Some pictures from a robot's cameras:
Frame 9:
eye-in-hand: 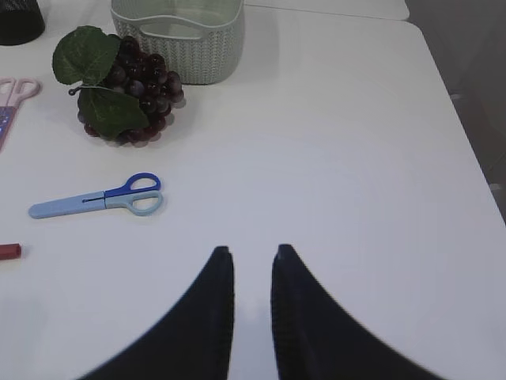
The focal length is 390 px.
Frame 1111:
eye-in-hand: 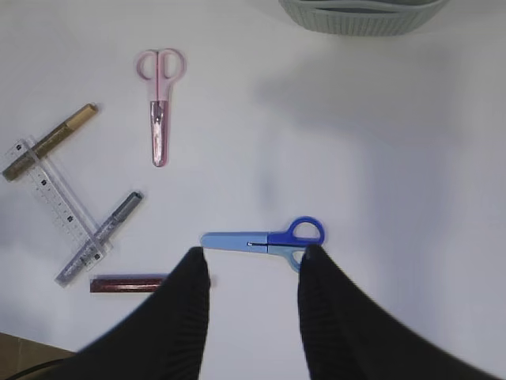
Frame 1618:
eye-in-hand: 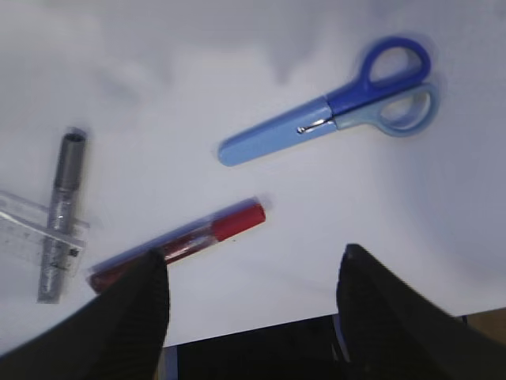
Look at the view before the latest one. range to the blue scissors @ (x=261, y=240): 38.2 cm.
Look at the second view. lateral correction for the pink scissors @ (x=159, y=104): 9.1 cm to the left.
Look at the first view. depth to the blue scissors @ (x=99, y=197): 38.7 cm.
